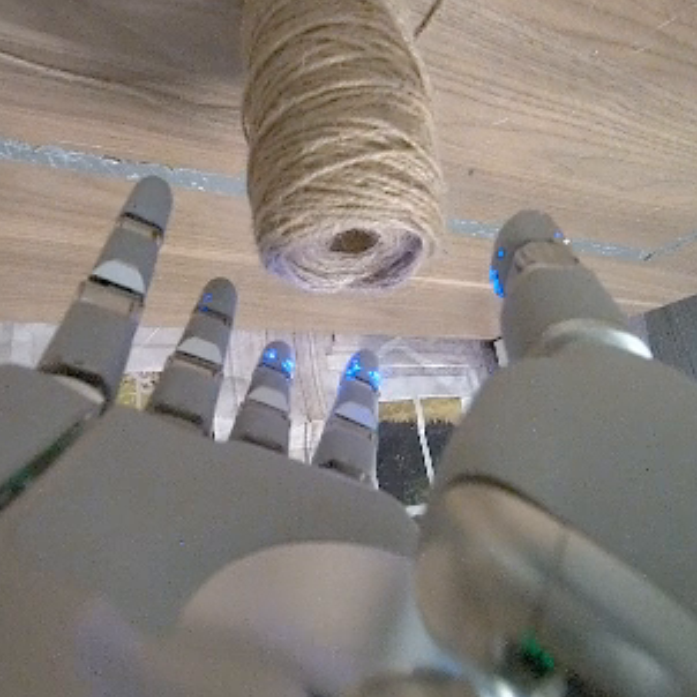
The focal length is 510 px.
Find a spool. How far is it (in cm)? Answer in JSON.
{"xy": [342, 107], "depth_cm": 15.7}
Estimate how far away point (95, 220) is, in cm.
34.2
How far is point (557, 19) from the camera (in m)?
0.234
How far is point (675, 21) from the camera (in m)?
0.244
